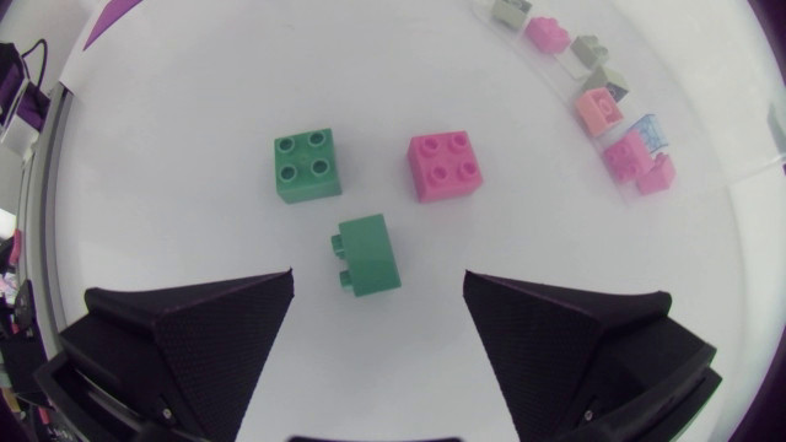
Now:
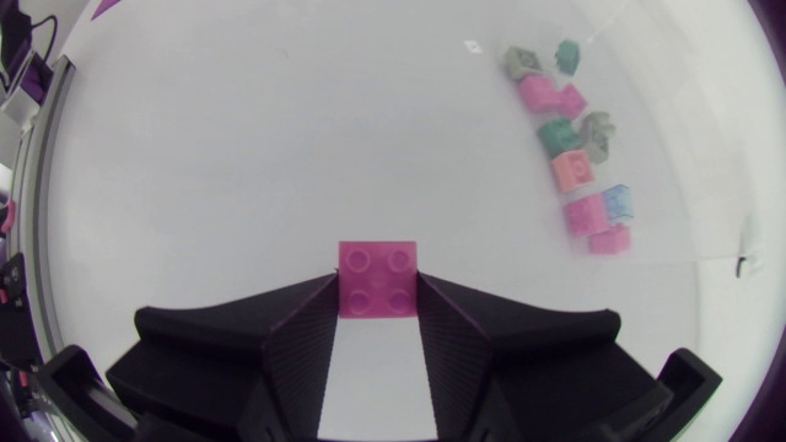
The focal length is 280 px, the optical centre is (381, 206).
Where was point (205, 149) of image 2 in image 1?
[216, 129]
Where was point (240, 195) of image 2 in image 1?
[259, 168]
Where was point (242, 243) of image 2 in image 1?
[268, 220]
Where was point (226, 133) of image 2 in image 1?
[237, 109]
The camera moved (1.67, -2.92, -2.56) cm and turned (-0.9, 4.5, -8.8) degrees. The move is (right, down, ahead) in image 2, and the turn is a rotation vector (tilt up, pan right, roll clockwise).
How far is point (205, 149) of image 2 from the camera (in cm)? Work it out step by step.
Same point in image 1: (216, 129)
Lens distortion: too large to triangulate
Depth: about 17.5 cm
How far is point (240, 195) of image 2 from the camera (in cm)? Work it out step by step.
Same point in image 1: (259, 168)
Lens distortion: too large to triangulate
Depth: about 17.2 cm
